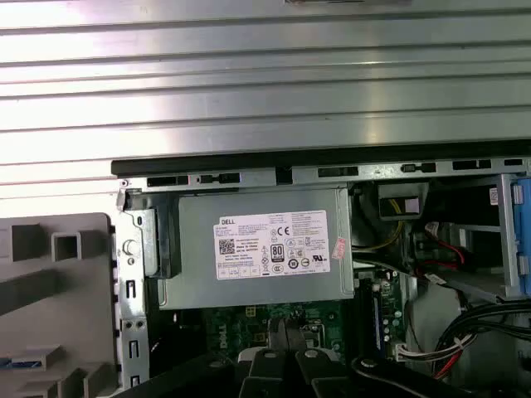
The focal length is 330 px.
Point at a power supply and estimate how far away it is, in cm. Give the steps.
Pixel: (258, 249)
Edge pixels: (181, 251), (349, 241)
Apparent size = √((349 - 181)² + (251 - 241)²) = 168 px
Physical size ≈ 11.5 cm
Distance from the camera = focal length · physical size / apparent size = 330 · 11.5 / 168 = 22.6 cm
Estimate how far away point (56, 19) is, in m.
0.383
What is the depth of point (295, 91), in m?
0.386
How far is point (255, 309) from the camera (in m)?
0.362
